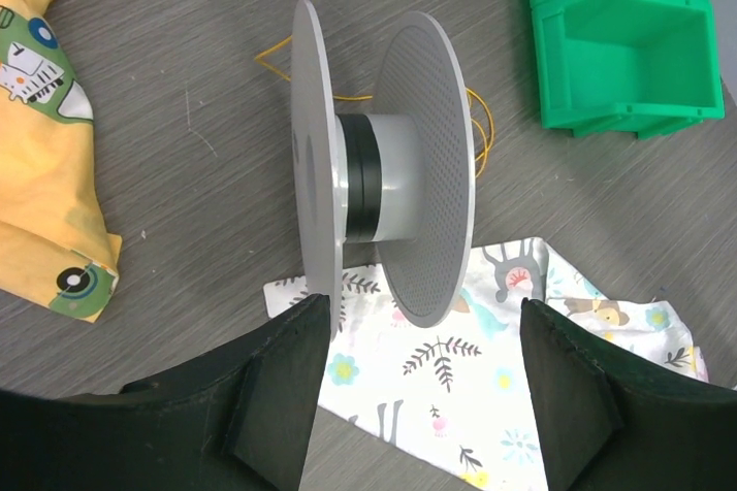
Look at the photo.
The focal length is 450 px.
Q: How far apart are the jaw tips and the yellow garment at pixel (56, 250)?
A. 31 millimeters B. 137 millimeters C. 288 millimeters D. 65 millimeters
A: C.
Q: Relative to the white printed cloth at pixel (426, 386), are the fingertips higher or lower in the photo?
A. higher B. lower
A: A.
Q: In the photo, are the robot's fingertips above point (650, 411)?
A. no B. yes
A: B.
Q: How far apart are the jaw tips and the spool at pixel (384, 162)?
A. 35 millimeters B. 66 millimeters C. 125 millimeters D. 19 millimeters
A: C.
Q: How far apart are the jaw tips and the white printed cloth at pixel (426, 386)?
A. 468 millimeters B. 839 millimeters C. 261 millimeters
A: C.
